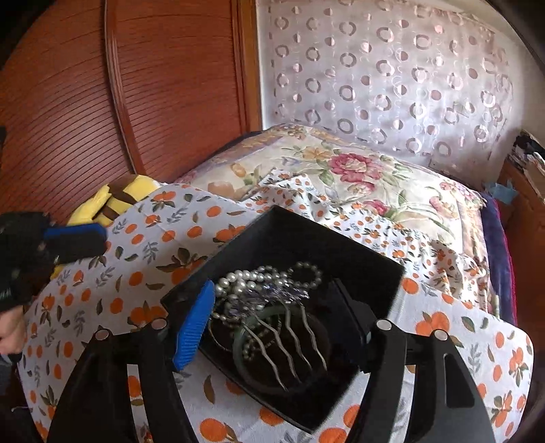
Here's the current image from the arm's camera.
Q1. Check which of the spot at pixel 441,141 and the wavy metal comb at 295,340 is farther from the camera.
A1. The spot at pixel 441,141.

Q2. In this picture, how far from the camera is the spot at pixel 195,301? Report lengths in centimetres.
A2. 9 cm.

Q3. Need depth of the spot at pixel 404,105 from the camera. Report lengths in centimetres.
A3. 124 cm.

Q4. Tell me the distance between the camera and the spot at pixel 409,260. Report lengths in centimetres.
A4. 50 cm.

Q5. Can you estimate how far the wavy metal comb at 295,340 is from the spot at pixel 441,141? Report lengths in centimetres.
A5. 197 cm.

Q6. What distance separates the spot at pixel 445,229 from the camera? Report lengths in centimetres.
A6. 59 cm.

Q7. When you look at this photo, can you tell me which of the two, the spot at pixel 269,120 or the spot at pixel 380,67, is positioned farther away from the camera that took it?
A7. The spot at pixel 269,120.

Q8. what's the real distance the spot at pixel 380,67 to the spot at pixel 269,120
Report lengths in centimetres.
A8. 129 cm.

